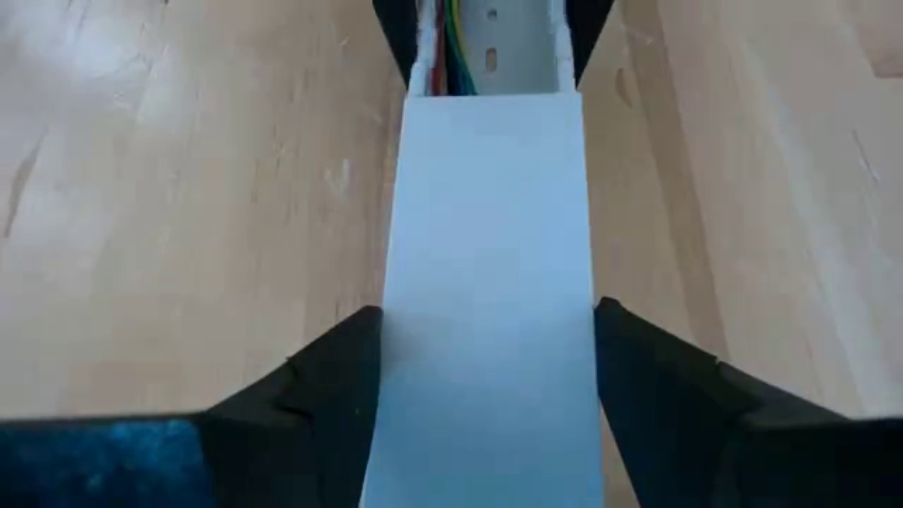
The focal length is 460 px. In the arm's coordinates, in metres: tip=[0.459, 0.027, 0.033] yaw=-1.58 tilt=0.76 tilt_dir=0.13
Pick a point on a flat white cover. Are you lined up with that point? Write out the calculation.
Flat white cover: pixel (486, 282)
Going straight down, the gripper lands at: (493, 332)
Offset right in the picture ≈ -0.001 m
Offset up in the picture ≈ 0.008 m
Picture right, in the arm's axes = (cos(yaw), sin(yaw)) = (cos(-1.58), sin(-1.58)) = (-0.009, -1.000)
Picture up, in the arm's axes = (-sin(yaw), cos(yaw)) = (1.000, -0.009)
Move = offset right × picture right + offset up × picture up = -0.001 × (-0.009, -1.000) + 0.008 × (1.000, -0.009) = (0.008, 0.001) m
New position = tip + move = (0.459, 0.027) + (0.008, 0.001) = (0.467, 0.028) m
Length of the move = √(0.008² + 0.001²) = 0.008 m
Lined up (within 0.02 m)? 0.008 < 0.02, so yes
